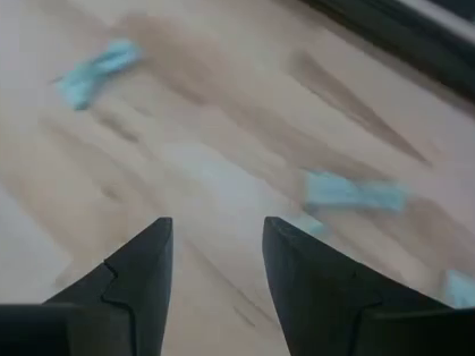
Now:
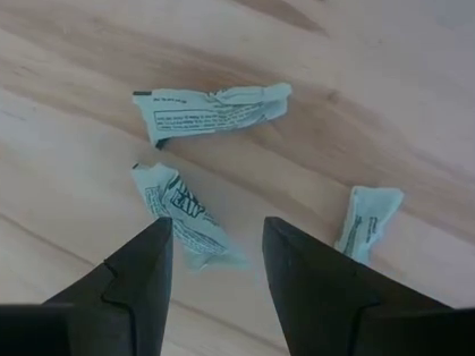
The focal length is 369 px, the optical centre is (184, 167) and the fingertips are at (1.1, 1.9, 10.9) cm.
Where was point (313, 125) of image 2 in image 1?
[419, 223]
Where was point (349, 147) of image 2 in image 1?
[444, 245]
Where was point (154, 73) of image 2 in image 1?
[316, 163]
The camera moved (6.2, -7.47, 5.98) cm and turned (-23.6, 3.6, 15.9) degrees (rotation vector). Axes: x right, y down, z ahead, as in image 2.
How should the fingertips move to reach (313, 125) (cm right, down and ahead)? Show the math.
Match in image 1: (419, 223)
Lens distortion: small
With the camera's turn undone = (419, 223) rotated by (23.6, -3.6, -15.9) degrees = (385, 5)
Disparity in y = 5 − 125 = -120 px
Pixels from centre = 5 − 167 = -162 px
Depth = (focal length × move down − pixels from centre × move ahead) / disparity = (369 × (-7.47) − (-162) × 5.98) / (-120) = (-2756.43 − (-968.76)) / (-120) = -1787.67 / (-120) = 14.9 cm
Right of the camera = (x − centre x) × depth / focal length = (313 − 184) × 14.9 / 369 = 5.2 cm
Down from the camera = (y − centre y) × depth / focal length = (125 − 167) × 14.9 / 369 = -1.7 cm
From the fingertips = (right, down, depth) − fingertips = (5.2, -1.7, 14.9) − (1.1, 1.9, 10.9) = (4.1, -3.6, 4.0) cm
Between the fingers? no
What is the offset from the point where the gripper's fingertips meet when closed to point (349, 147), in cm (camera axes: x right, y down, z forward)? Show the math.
Match in image 1: (444, 245)
Lens distortion: small
With the camera's turn undone = (444, 245) rotated by (23.6, -3.6, -15.9) degrees = (410, 21)
Disparity in y = 21 − 147 = -126 px
Pixels from centre = 21 − 167 = -146 px
Depth = (focal length × move down − pixels from centre × move ahead) / disparity = (369 × (-7.47) − (-146) × 5.98) / (-126) = (-2756.43 − (-873.08)) / (-126) = -1883.35 / (-126) = 14.9 cm
Right of the camera = (x − centre x) × depth / focal length = (349 − 184) × 14.9 / 369 = 6.7 cm
Down from the camera = (y − centre y) × depth / focal length = (147 − 167) × 14.9 / 369 = -0.8 cm
From the fingertips = (right, down, depth) − fingertips = (6.7, -0.8, 14.9) − (1.1, 1.9, 10.9) = (5.6, -2.7, 4.0) cm
Between the fingers? no
